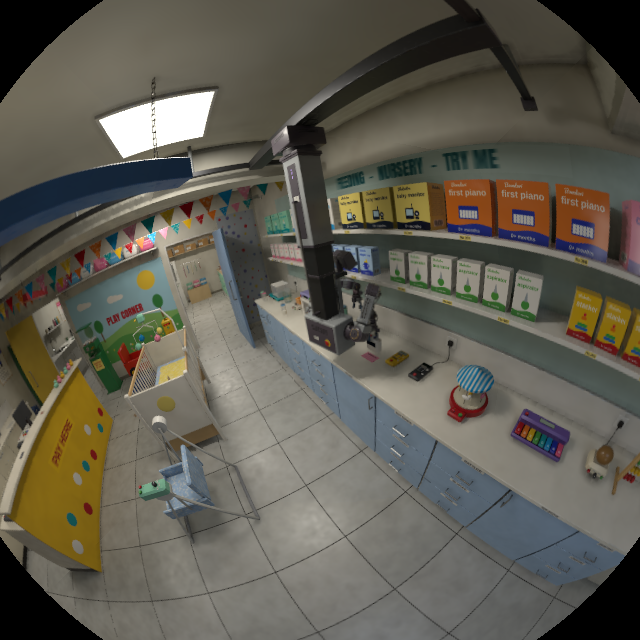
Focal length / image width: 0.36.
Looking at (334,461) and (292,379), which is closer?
(334,461)

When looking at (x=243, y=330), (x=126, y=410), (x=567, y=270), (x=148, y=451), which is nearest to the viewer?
(x=567, y=270)

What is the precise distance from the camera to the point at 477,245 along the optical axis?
1.05 m

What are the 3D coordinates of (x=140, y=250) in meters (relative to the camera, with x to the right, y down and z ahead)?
(-2.933, -1.136, 2.897)

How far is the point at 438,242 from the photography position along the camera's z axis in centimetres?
127.3

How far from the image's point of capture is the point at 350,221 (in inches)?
61.79

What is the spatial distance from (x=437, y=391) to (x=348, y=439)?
1.10 meters

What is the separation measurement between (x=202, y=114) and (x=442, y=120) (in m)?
1.36

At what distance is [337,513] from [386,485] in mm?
447

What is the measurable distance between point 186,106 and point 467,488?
2504 mm

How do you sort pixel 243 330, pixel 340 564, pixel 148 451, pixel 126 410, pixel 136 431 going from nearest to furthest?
pixel 340 564, pixel 148 451, pixel 136 431, pixel 126 410, pixel 243 330

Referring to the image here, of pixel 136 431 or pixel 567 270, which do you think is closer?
pixel 567 270

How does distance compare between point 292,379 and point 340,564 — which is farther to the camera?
point 292,379

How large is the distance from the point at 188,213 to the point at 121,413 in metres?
3.19

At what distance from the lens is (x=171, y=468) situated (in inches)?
52.35

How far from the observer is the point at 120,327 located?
315.8cm

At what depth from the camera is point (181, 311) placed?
3.77 meters

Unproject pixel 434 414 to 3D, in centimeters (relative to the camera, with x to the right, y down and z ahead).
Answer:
(62.8, 51.8, 109.9)

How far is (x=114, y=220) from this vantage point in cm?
123.2

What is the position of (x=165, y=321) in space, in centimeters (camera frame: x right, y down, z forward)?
(-250.3, 2.4, 320.2)

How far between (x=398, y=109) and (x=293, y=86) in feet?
2.29

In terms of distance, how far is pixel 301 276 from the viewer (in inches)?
124.99

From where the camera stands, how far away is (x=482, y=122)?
67.2 cm
